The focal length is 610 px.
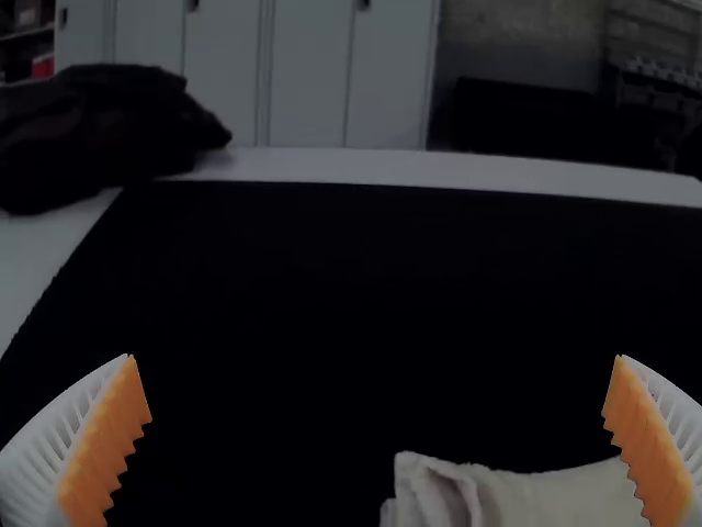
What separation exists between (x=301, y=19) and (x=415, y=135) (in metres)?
1.016

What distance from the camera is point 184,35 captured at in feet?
10.543

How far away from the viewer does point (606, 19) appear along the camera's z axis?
12.567 ft

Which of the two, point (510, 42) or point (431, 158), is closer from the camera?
point (431, 158)

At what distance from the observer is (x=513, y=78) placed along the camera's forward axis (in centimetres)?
402.5

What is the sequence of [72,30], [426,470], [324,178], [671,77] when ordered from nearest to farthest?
[426,470] < [324,178] < [72,30] < [671,77]

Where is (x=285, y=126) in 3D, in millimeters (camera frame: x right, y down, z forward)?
(-594, -902, 3574)

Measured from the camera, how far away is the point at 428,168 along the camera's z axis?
3.435 feet

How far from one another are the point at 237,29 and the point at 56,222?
2.899m

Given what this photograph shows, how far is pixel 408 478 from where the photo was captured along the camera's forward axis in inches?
13.95

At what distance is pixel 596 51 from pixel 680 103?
754 mm

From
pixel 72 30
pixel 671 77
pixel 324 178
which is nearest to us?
pixel 324 178

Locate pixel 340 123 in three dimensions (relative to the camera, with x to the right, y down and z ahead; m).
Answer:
(-0.257, -0.916, 3.584)

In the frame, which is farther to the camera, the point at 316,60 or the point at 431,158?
the point at 316,60

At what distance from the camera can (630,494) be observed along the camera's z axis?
0.352 m

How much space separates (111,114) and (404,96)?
290.0 cm

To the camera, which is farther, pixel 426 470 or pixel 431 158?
pixel 431 158

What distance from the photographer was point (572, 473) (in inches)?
14.69

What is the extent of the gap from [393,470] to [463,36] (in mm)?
3940

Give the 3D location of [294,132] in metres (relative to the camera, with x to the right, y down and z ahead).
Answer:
(-0.542, -0.870, 3.599)

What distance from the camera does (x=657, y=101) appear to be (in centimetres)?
380.3

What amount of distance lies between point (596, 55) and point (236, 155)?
3729 millimetres

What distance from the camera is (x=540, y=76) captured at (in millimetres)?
4031
